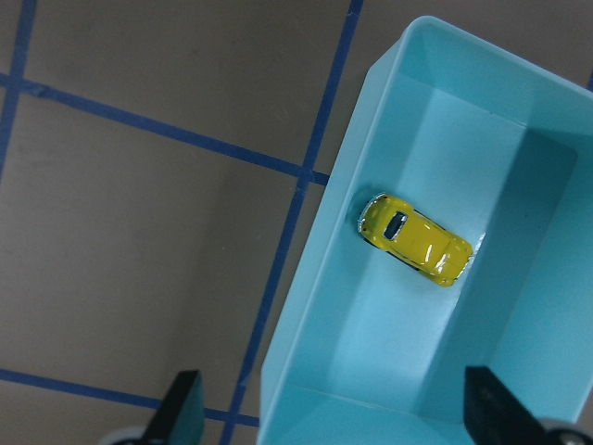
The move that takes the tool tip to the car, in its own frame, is 6.5 centimeters right, 3.5 centimeters up and 20.6 centimeters forward.
